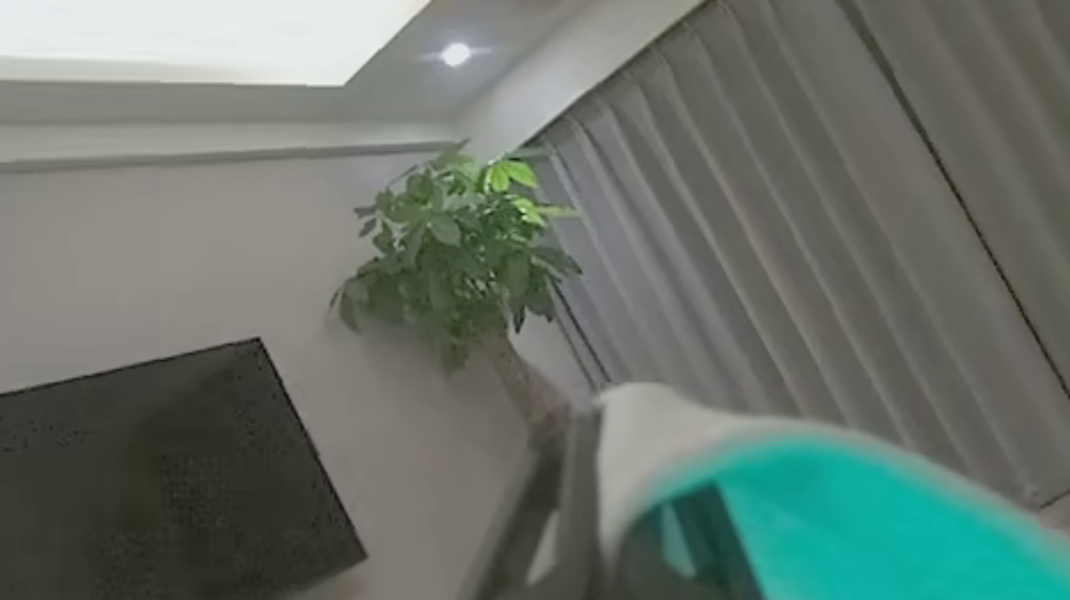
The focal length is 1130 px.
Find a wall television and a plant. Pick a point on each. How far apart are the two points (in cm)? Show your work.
Wall television: pixel (83, 532), depth ≈ 265.1 cm
Plant: pixel (452, 257), depth ≈ 377.6 cm
Offset in the image plane ≈ 103.0 cm
Depth offset = 377.6 − 265.1 = 112.5 cm
Distance = √(offset in the image plane² + depth offset²) = √(103.0² + 112.5²) = 152.5 cm
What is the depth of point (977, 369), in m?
3.796
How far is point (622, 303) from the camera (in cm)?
442.1
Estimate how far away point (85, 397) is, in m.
2.852
